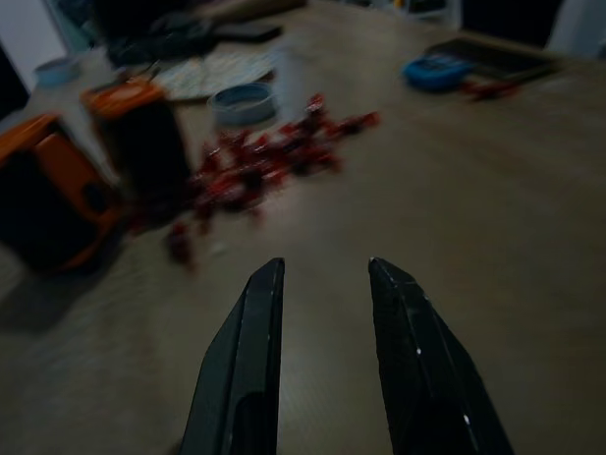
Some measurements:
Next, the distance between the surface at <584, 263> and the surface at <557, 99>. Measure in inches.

9.4in

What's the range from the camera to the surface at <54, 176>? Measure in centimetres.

25.8cm

